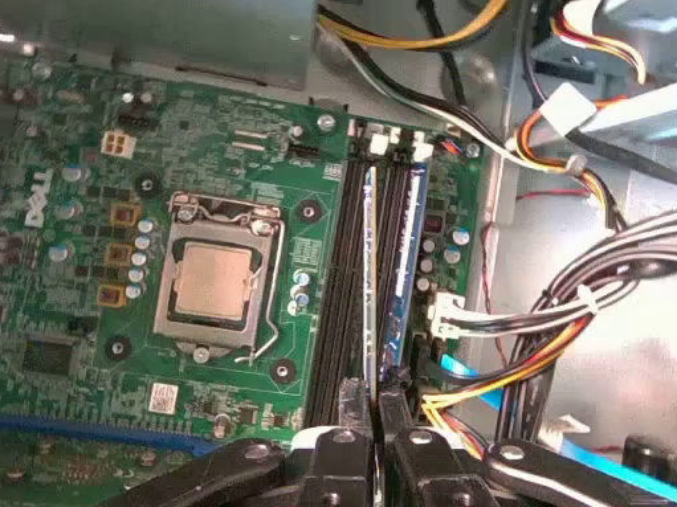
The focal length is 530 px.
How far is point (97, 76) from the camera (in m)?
0.244
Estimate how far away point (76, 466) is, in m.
0.233
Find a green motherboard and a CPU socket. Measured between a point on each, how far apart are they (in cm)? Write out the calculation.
Green motherboard: pixel (96, 199), depth ~ 24.1 cm
CPU socket: pixel (225, 242), depth ~ 24.2 cm
Gap across the image ~ 6.3 cm
Depth gap = 24.2 - 24.1 = 0.1 cm
Distance = sqrt(gap across the image**2 + depth gap**2) = sqrt(6.3**2 + 0.1**2) = 6.3 cm
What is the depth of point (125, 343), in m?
0.239
